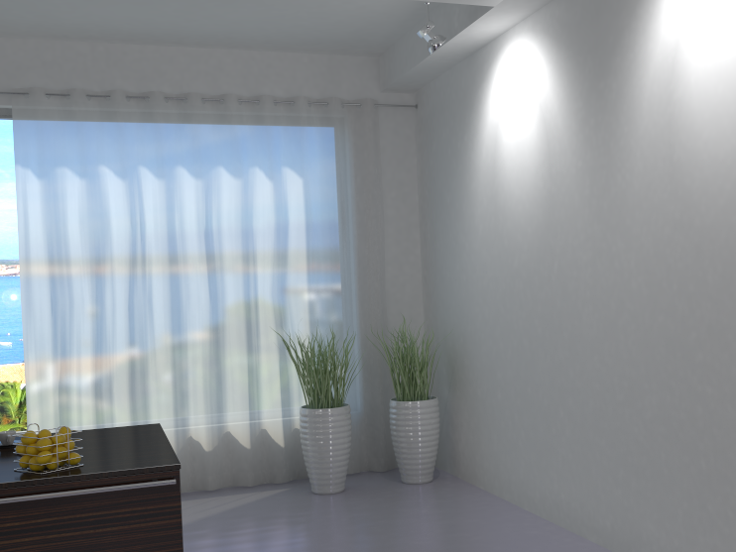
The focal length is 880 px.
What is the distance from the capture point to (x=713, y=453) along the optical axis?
3946 millimetres

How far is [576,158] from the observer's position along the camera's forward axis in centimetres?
503

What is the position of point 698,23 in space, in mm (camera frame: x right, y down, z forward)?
(1511, -1156, 3957)

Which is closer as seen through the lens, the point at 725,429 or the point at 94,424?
the point at 725,429

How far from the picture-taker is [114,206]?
6.82 meters

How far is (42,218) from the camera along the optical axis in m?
6.62

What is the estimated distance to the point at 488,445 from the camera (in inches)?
250

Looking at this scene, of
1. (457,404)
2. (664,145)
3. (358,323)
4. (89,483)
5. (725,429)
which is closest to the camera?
(89,483)

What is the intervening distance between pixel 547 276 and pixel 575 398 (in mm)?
791

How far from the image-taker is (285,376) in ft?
23.3

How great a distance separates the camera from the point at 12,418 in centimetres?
674

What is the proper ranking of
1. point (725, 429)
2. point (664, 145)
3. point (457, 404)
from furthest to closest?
point (457, 404) → point (664, 145) → point (725, 429)

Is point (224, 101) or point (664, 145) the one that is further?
point (224, 101)

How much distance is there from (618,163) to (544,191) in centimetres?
84

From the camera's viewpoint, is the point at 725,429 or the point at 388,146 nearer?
the point at 725,429

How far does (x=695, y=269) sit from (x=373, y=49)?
401 centimetres

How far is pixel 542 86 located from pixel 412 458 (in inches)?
118

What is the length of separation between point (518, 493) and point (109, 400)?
10.3 ft

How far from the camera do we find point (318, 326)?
7.23 m

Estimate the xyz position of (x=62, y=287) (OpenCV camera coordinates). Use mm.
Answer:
(-2262, 90, 6689)

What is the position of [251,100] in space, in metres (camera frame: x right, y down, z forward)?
(-0.93, -1.40, 7.12)

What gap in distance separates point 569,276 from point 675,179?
1.14m

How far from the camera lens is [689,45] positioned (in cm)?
402
